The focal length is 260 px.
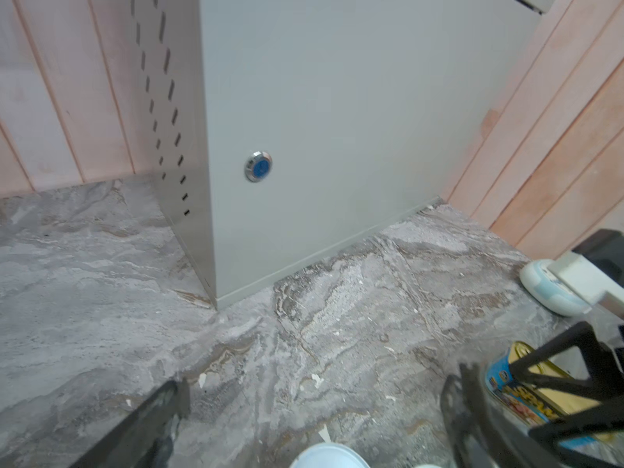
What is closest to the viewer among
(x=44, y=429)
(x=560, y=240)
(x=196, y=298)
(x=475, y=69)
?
(x=44, y=429)

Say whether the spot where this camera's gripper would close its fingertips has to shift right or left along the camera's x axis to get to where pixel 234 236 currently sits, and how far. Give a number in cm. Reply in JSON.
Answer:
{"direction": "left", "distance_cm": 7.6}

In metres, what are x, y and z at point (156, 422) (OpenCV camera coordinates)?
(-0.044, 0.050, 0.073)

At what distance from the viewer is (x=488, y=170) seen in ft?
2.085

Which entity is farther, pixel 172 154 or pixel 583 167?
pixel 583 167

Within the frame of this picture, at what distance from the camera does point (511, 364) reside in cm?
26.8

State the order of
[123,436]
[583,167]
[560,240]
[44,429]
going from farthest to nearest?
[560,240] → [583,167] → [44,429] → [123,436]

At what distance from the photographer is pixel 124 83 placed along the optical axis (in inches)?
16.66

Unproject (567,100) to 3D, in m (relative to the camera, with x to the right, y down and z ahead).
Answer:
(0.485, -0.236, 0.507)

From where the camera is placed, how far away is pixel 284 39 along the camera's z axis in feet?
0.595

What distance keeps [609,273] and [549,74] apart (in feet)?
1.724

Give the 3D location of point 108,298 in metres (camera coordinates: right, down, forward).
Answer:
(-0.235, 0.069, 0.300)

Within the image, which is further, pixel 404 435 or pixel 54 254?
pixel 54 254

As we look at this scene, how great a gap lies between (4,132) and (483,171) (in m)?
0.889

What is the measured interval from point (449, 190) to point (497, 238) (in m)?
0.188

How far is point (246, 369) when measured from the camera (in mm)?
275

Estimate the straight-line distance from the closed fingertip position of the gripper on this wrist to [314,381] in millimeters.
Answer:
211

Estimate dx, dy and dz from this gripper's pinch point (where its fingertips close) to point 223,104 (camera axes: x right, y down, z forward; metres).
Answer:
(-0.059, -0.135, 0.088)

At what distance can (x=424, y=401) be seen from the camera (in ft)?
0.951

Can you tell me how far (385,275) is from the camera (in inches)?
16.50

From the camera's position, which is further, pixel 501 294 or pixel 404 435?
pixel 501 294

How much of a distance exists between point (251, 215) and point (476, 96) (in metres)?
0.419

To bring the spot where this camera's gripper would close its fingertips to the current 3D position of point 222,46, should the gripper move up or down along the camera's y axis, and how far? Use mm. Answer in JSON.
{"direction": "up", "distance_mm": 158}

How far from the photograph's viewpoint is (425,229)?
535 mm

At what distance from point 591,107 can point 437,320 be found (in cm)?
48.2

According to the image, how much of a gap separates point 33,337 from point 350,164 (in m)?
0.371

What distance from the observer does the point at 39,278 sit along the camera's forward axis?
0.982 ft
